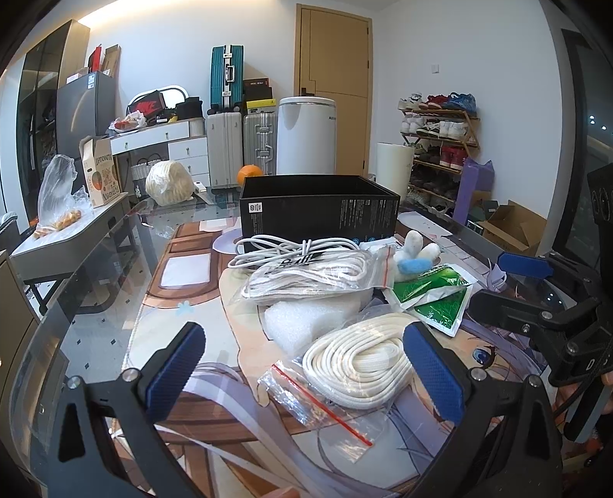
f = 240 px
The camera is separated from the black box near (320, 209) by 0.23 m.
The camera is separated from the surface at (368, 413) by 0.11 m.
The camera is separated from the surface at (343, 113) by 2.32 m.
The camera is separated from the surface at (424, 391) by 0.12 m.
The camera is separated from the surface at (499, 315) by 0.09 m.
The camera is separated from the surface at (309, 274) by 0.16 m.
